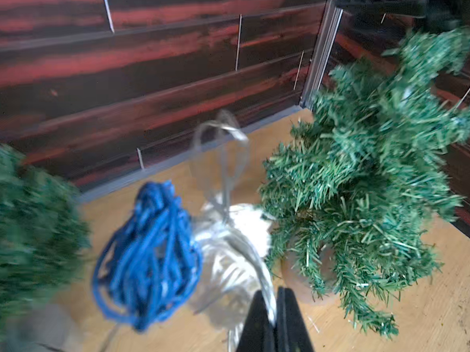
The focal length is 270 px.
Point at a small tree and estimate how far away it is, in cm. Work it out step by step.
Pixel: (353, 192)
Endpoints: (309, 281), (469, 31)
Span in the image = √((469 - 309)² + (281 - 31)²) = 297 px
Physical span ≈ 28.8 cm
Distance from the camera = focal length × physical span / span in the image = 270 × 28.8 / 297 = 26.2 cm
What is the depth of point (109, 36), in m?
0.369
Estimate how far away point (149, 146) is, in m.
0.544
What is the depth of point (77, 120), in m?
0.410
